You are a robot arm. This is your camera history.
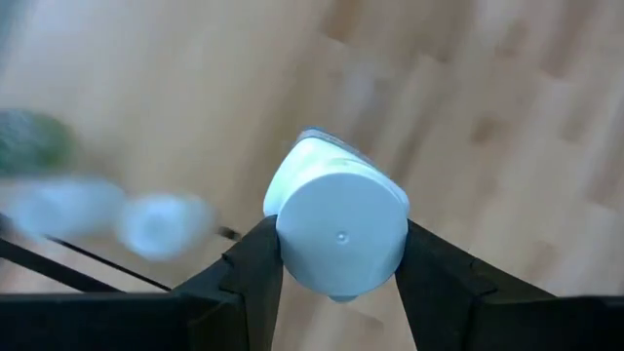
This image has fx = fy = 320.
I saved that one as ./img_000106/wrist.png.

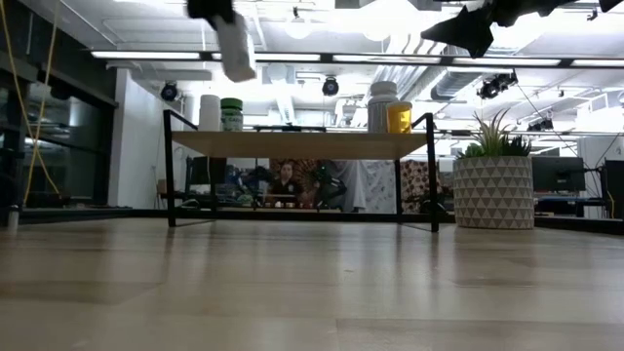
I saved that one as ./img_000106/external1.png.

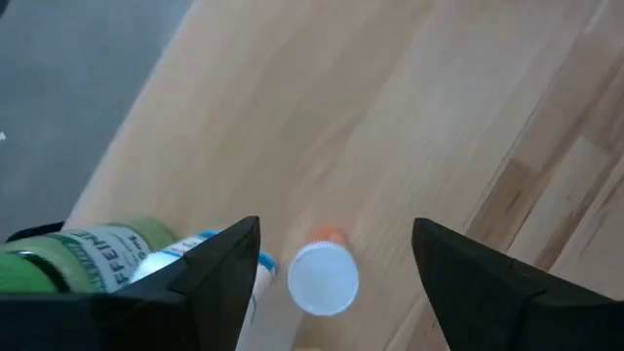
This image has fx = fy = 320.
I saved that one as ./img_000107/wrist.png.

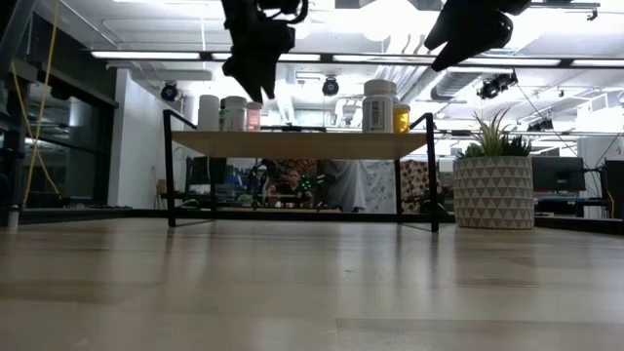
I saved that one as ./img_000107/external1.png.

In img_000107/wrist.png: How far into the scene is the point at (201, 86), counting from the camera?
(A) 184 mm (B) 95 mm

A

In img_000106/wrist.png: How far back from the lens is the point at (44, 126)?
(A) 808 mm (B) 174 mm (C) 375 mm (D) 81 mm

C

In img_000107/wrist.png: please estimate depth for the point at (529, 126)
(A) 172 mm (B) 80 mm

A

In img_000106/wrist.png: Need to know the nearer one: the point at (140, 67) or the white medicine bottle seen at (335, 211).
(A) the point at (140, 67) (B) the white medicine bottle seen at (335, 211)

B

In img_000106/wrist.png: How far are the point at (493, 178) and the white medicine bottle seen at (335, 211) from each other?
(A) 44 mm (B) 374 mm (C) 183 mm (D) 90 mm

B

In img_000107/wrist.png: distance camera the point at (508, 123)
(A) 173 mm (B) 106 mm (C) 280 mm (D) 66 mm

A

